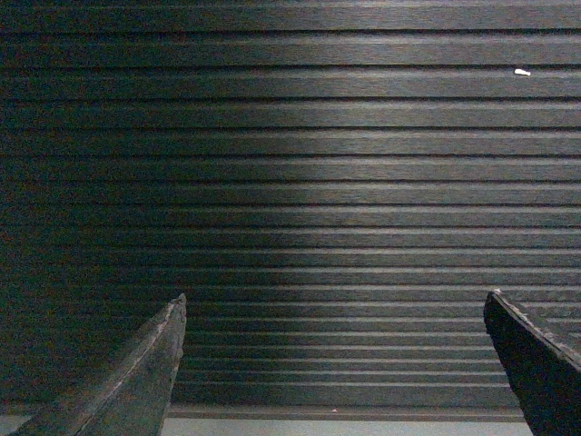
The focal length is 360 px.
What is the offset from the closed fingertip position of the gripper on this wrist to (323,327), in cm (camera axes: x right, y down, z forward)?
(1.8, 8.7, 29.1)

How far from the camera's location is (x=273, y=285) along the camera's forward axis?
0.366 metres

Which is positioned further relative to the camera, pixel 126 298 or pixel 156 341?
pixel 126 298

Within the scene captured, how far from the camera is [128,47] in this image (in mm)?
260

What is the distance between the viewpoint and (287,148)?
29.5 centimetres

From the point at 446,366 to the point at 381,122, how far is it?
0.976 feet

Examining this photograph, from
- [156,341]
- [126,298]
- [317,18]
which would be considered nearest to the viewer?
[156,341]

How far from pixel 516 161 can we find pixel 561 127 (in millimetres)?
39

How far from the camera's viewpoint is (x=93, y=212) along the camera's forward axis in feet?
1.091

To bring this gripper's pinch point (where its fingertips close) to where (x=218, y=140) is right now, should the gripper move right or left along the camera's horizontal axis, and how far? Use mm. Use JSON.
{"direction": "left", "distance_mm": 73}

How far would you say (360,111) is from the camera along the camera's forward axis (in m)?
0.281

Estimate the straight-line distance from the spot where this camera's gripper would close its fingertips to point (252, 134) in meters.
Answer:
0.217

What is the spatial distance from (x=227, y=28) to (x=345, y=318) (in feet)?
0.943

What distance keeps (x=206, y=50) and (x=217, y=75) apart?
0.018 meters

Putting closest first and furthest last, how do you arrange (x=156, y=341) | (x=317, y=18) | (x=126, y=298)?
(x=156, y=341) → (x=317, y=18) → (x=126, y=298)

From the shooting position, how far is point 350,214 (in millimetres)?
328

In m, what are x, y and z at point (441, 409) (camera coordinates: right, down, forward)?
(0.177, 0.227, 0.448)

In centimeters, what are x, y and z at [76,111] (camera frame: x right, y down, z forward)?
(-17.2, -8.9, 28.1)

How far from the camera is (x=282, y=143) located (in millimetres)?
293

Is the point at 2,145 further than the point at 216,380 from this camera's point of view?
No

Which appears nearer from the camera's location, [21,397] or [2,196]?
[2,196]

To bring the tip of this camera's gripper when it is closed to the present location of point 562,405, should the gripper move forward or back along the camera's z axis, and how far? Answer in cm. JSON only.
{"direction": "back", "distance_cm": 3.0}

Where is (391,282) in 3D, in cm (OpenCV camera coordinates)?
(9.3, 5.7, 36.2)

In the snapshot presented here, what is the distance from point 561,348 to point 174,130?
0.923 feet

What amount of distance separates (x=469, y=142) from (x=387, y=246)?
0.373 feet

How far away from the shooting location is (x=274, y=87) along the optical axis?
27.4 centimetres

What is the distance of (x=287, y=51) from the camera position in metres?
0.259
